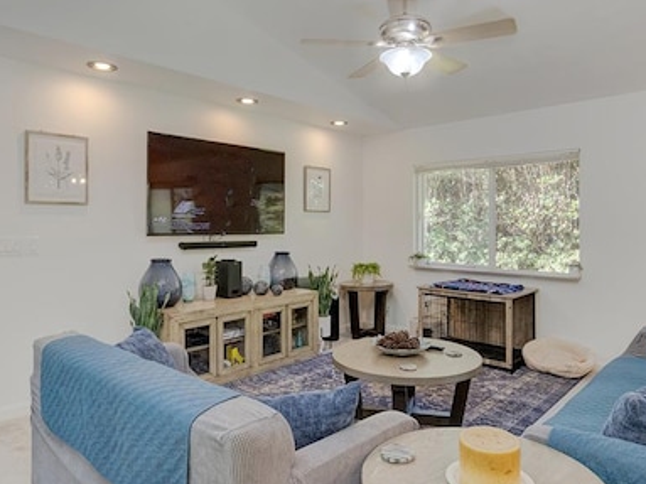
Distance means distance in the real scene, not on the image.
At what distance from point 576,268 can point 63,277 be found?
4.09 meters

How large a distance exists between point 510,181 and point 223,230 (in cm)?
276

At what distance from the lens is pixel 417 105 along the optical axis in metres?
4.64

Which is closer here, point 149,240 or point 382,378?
point 382,378

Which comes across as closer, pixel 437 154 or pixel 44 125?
pixel 44 125

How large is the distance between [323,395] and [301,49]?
3313 mm

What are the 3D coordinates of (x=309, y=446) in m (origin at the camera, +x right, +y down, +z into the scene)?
(-0.04, 0.60, 1.44)

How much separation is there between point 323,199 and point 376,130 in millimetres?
998

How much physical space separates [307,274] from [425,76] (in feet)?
7.34

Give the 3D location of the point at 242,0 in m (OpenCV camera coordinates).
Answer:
(-0.61, -1.83, 3.56)

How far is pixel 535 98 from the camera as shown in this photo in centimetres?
411

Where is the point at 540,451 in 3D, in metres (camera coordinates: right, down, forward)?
(0.66, 0.63, 1.45)

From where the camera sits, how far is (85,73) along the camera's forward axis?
3.37m

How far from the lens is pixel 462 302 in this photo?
178 inches

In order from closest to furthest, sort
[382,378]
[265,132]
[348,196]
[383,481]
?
1. [383,481]
2. [382,378]
3. [265,132]
4. [348,196]

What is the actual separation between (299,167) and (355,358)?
264 cm

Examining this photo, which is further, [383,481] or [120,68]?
[120,68]

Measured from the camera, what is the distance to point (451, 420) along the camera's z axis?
2798 mm

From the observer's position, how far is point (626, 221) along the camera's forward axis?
384cm

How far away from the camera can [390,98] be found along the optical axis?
4594mm

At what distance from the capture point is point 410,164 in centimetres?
524

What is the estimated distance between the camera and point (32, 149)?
316 cm

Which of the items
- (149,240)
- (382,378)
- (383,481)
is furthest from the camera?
(149,240)
